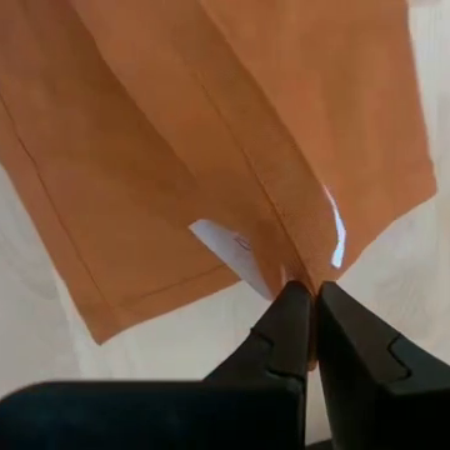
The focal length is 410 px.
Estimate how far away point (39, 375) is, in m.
0.23
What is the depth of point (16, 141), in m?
0.19
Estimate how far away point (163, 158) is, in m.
0.21
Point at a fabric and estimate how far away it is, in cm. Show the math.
Position in the image: (280, 73)
Endpoints: (6, 170), (431, 170)
Apparent span = 431 - 6 = 425 px
True span ~ 23.5 cm
Depth = focal length * true span / apparent span = 410 * 23.5 / 425 = 22.7 cm
